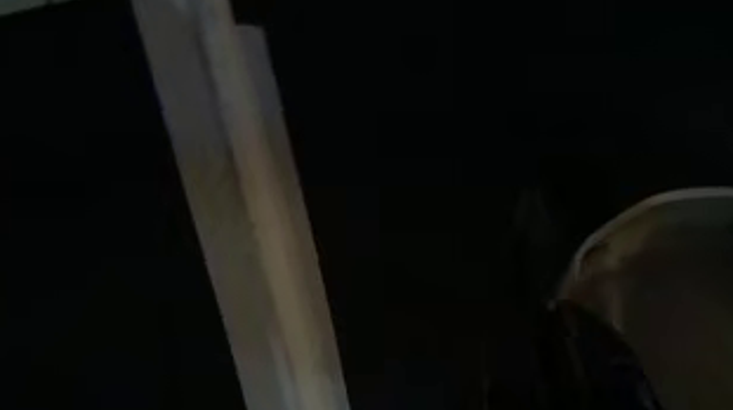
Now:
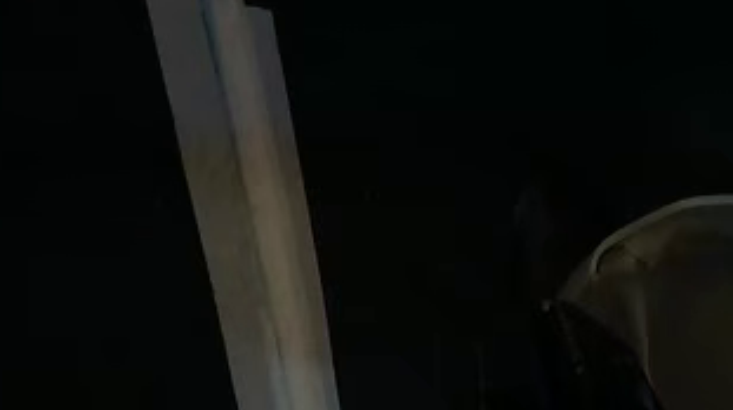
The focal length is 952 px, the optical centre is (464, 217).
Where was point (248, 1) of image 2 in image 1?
[239, 19]
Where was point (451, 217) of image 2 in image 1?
[452, 224]
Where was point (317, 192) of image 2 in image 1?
[317, 205]
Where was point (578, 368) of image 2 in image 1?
on the gripper
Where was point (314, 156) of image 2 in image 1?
[312, 170]
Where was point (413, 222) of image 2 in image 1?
[414, 230]
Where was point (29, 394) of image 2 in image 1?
out of view
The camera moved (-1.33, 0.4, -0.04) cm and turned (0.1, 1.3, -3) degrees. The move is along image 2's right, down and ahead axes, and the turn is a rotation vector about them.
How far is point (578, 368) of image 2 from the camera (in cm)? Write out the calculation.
Same point in image 1: it moves with the camera, so can't triangulate
Depth ≈ 9.2 cm
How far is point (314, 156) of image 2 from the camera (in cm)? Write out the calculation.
Same point in image 1: (312, 170)
Lens distortion: small
With the camera's turn undone = (312, 170) rotated by (-0.1, -1.3, 3) degrees = (292, 163)
Shift in x = 292 − 314 = -22 px
Pixels from centre = 292 − 464 = -172 px
Depth = (focal length × move right − pixels from centre × move ahead) / shift = (952 × (-1.33) − (-172) × (-0.04)) / (-22) = (-1266.16 − 6.88) / (-22) = -1273.04 / (-22) = 57.9 cm
